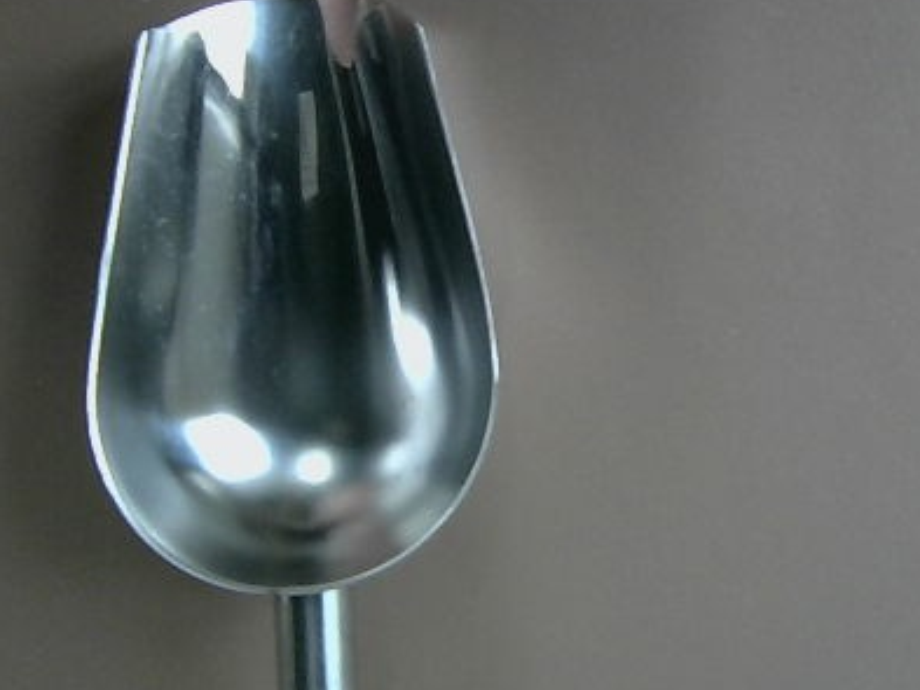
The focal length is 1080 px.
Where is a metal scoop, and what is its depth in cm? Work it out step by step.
Pixel: (296, 366)
Endpoints: (87, 416), (479, 467)
Apparent size = sqrt((479 - 87)^2 + (467 - 416)^2) = 395 px
Actual size ≈ 9.1 cm
Depth = focal length * actual size / apparent size = 1080 * 9.1 / 395 = 24.9 cm
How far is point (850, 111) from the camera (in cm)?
27.2
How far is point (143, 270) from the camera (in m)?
0.25
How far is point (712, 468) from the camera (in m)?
0.29
